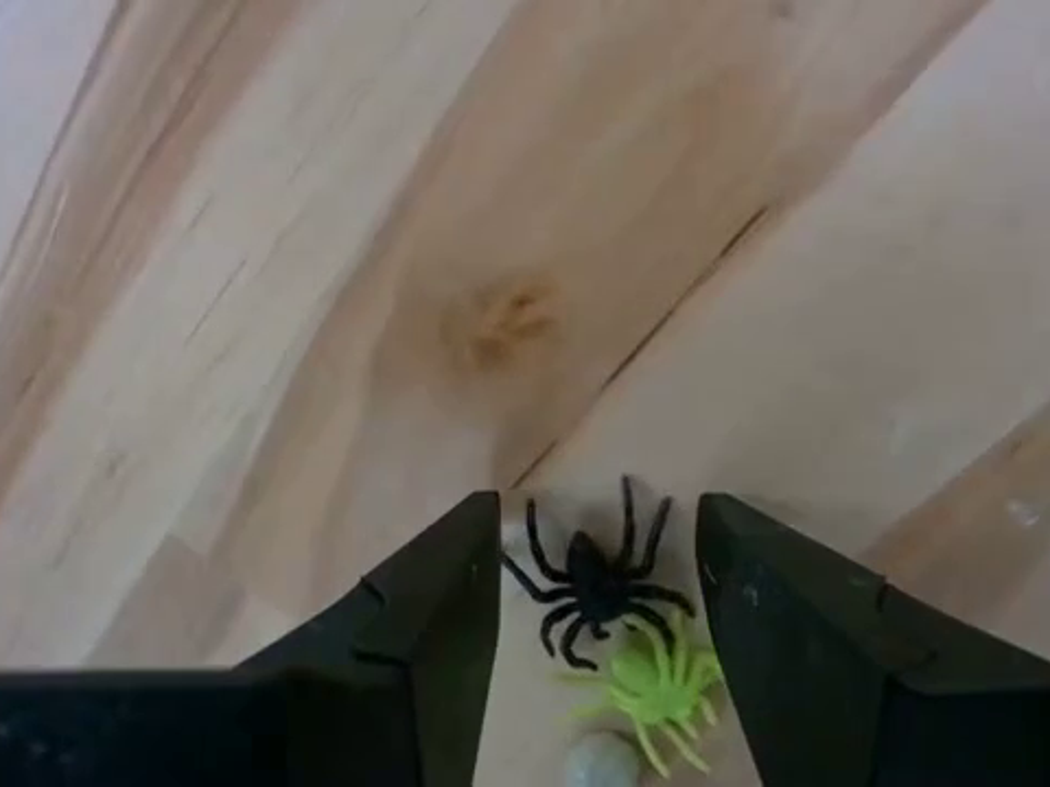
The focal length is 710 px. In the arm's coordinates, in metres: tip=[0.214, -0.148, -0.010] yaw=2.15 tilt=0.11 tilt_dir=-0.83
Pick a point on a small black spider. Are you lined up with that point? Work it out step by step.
Small black spider: pixel (602, 591)
Spot straight below the gripper: (603, 520)
Offset right in the image ≈ 0.000 m
Offset up in the image ≈ -0.012 m
Image right, in the arm's axes = (cos(yaw), sin(yaw)) = (cos(2.15), sin(2.15)) = (-0.547, 0.837)
Image up, in the arm's axes = (-sin(yaw), cos(yaw)) = (-0.837, -0.547)
Move = offset right × image right + offset up × image up = 0.000 × (-0.547, 0.837) + (-0.012) × (-0.837, -0.547) = (0.010, 0.007) m
New position = tip + move = (0.214, -0.148) + (0.010, 0.007) = (0.224, -0.141) m
Length of the move = √(0.010² + 0.007²) = 0.012 m
Lined up (within 0.02 m)? 0.012 < 0.02, so yes
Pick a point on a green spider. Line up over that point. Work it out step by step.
Green spider: pixel (659, 680)
Spot straight below the gripper: (603, 520)
Offset right in the image ≈ 0.011 m
Offset up in the image ≈ -0.030 m
Image right, in the arm's axes = (cos(yaw), sin(yaw)) = (cos(2.15), sin(2.15)) = (-0.547, 0.837)
Image up, in the arm's axes = (-sin(yaw), cos(yaw)) = (-0.837, -0.547)
Move = offset right × image right + offset up × image up = 0.011 × (-0.547, 0.837) + (-0.030) × (-0.837, -0.547) = (0.019, 0.026) m
New position = tip + move = (0.214, -0.148) + (0.019, 0.026) = (0.233, -0.122) m
Length of the move = √(0.019² + 0.026²) = 0.032 m
Lined up before moving (within 0.02 m)? 0.032 ≥ 0.02, so no
